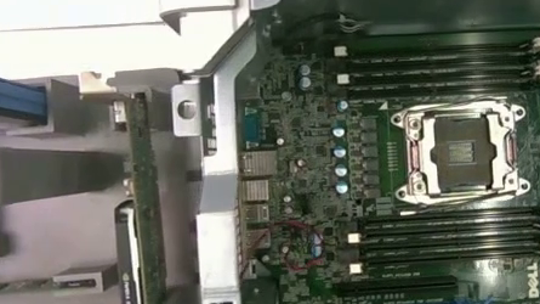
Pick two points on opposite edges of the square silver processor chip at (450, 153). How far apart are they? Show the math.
Actual size ≈ 8.2 cm
Edges: (407, 156), (514, 149)
Size in the image = √((514 - 407)² + (156 - 149)²) = 107 px
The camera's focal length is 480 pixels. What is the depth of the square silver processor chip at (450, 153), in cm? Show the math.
Distance from the camera = focal length · actual size / size in the image = 480 · 8.2 / 107 = 36.8 cm
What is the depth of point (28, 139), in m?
0.36
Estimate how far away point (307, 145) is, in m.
0.36
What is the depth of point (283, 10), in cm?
28.0
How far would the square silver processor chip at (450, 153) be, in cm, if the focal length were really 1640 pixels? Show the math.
Distance from the camera = focal length · actual size / size in the image = 1640 · 8.2 / 107 = 125.7 cm
